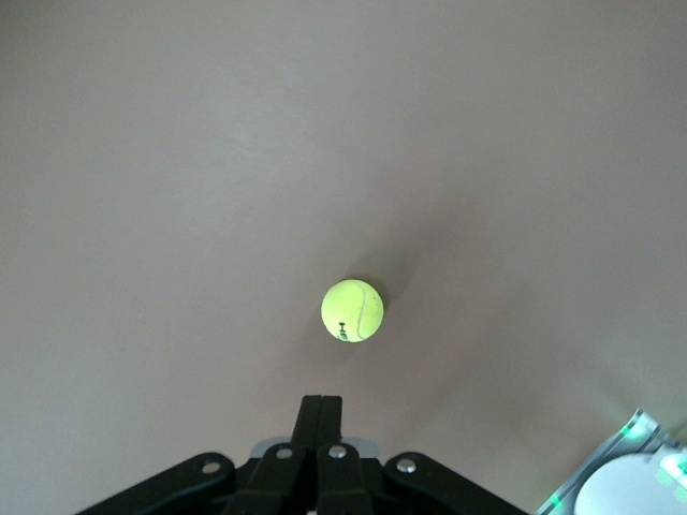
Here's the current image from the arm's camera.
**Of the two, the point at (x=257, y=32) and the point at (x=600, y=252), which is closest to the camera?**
The point at (x=257, y=32) is closer.

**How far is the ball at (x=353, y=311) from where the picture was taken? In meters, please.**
0.425 m.

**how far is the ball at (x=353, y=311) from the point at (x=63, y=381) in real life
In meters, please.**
It's about 0.353 m.

